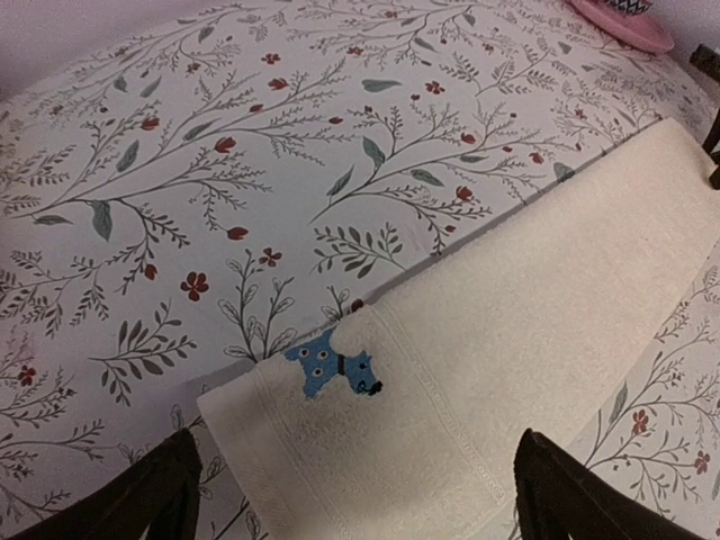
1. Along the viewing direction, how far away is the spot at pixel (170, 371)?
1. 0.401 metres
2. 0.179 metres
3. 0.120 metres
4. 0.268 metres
2
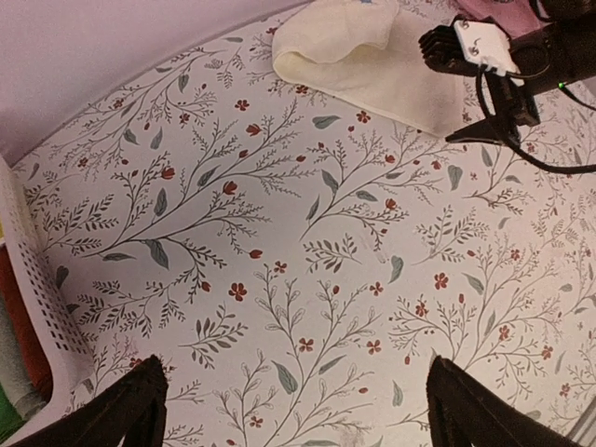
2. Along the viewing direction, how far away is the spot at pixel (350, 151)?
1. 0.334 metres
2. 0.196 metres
1
